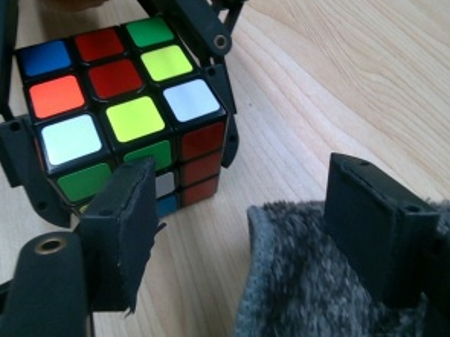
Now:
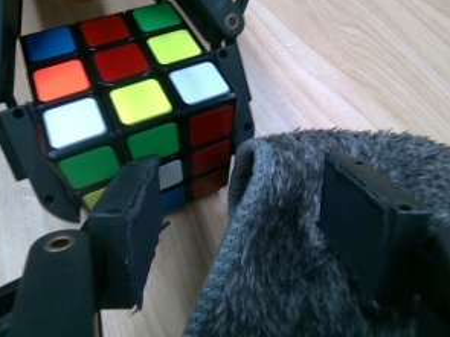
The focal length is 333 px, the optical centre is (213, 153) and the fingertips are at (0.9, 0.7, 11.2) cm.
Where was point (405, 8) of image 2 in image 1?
[427, 53]
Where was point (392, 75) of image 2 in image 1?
[421, 126]
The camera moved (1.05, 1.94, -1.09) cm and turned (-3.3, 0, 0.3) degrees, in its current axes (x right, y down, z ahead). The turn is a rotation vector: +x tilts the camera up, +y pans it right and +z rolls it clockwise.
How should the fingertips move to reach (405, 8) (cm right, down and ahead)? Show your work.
In image 1: (427, 53)
Lens distortion: small
Corrected for the turn = (427, 53) rotated by (3.3, 0, -0.3) degrees = (431, 31)
Shift in x = 431 - 405 = 26 px
Pixels from centre = 431 - 213 = 218 px
Depth = (focal length * move right - pixels from centre * move ahead) / shift = (333 * 1.05 - 218 * (-1.09)) / 26 = (349.65 - (-237.62)) / 26 = 587.27 / 26 = 22.6 cm
Right of the camera ~ 13.2 cm
Down from the camera ~ -10.0 cm
From the fingertips = (right, down, depth) - fingertips = (13.2, -10.0, 22.6) - (0.9, 0.7, 11.2) = (12.3, -10.7, 11.4) cm
Between the fingers? no
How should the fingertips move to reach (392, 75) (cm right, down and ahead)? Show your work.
In image 1: (421, 126)
Lens distortion: small
Corrected for the turn = (421, 126) rotated by (3.3, 0, -0.3) degrees = (422, 105)
Shift in x = 422 - 392 = 30 px
Pixels from centre = 422 - 213 = 209 px
Depth = (focal length * move right - pixels from centre * move ahead) / shift = (333 * 1.05 - 209 * (-1.09)) / 30 = (349.65 - (-227.81)) / 30 = 577.46 / 30 = 19.2 cm
Right of the camera = (x - centre x) * depth / focal length = (392 - 213) * 19.2 / 333 = 10.3 cm
Down from the camera = (y - centre y) * depth / focal length = (75 - 153) * 19.2 / 333 = -4.5 cm
From the fingertips = (right, down, depth) - fingertips = (10.3, -4.5, 19.2) - (0.9, 0.7, 11.2) = (9.4, -5.2, 8.0) cm
Between the fingers? no
